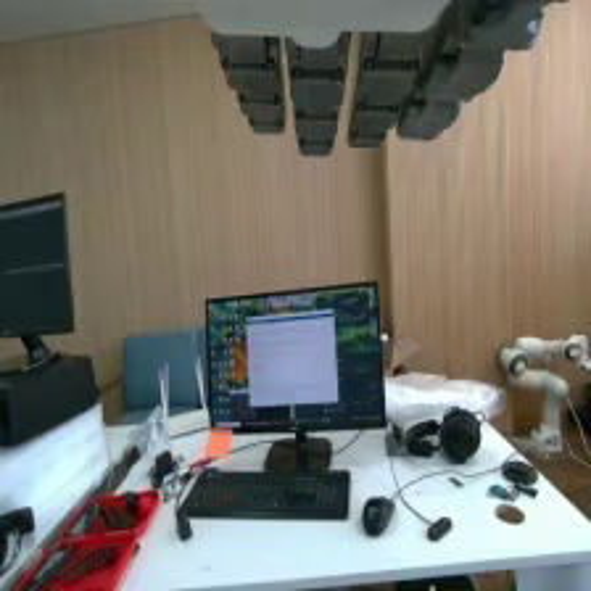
the monitor length - 21.2 inches.
the monitor or the desk nearer camera - The desk.
